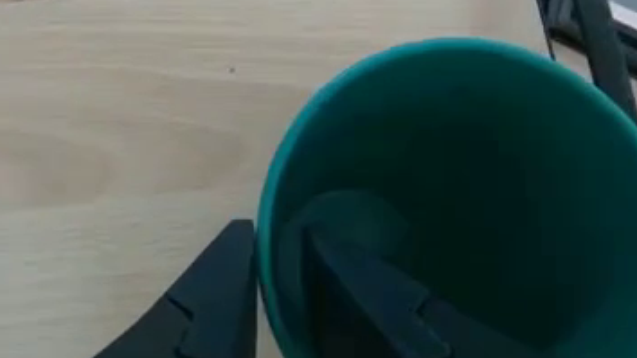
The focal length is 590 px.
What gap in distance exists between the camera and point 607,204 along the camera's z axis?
124mm

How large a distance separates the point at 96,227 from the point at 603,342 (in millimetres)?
154

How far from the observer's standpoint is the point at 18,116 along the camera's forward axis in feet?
0.662

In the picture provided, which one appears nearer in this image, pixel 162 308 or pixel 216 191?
pixel 162 308

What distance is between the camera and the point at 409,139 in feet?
0.472

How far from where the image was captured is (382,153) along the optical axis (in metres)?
0.150

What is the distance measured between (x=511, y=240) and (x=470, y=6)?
0.398ft

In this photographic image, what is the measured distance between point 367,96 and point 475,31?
0.129 m

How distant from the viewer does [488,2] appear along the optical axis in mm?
236

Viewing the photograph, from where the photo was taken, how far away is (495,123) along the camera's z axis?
13.1cm

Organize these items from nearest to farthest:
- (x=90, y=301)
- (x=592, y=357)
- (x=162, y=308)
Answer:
(x=162, y=308) → (x=592, y=357) → (x=90, y=301)

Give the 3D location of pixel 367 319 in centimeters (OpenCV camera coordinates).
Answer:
(0.6, 1.7, 7.4)

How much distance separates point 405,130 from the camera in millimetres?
140

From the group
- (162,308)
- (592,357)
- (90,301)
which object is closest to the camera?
(162,308)

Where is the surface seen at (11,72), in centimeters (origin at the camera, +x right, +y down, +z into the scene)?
(-11.6, -4.0, 20.4)

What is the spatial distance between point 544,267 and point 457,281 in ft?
0.084

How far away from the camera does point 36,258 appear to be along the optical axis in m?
0.194

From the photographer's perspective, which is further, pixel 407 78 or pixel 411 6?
pixel 411 6

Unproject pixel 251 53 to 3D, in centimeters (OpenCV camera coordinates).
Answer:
(-2.6, -4.8, 21.8)

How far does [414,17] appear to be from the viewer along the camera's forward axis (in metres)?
0.230

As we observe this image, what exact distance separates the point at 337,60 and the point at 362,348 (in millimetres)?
161

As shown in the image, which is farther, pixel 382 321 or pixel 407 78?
pixel 407 78

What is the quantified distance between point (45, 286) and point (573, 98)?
16.9 centimetres
